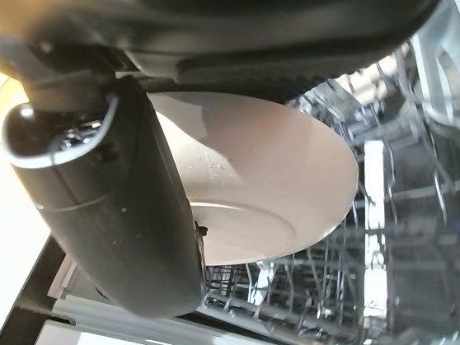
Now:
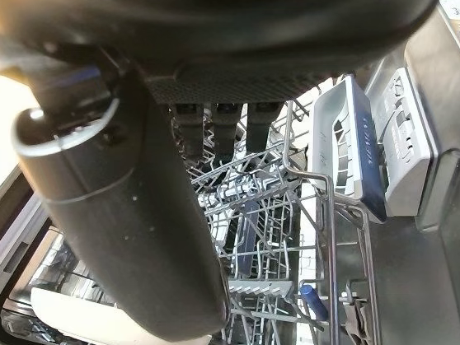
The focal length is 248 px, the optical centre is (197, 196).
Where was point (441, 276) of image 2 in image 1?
out of view
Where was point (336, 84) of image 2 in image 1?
hidden
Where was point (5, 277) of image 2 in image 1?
hidden
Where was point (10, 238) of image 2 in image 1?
hidden
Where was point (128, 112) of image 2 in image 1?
on the gripper
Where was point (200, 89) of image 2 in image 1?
on the gripper
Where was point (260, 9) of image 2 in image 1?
on the gripper
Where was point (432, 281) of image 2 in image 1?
out of view
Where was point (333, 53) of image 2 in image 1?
on the gripper
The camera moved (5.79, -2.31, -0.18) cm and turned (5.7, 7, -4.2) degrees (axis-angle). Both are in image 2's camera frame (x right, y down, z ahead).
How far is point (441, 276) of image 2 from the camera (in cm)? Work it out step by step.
Match in image 1: out of view, so can't triangulate
Depth ≈ 20.4 cm
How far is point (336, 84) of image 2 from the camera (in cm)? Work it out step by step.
Match in image 1: hidden, so can't triangulate
Depth ≈ 29.1 cm
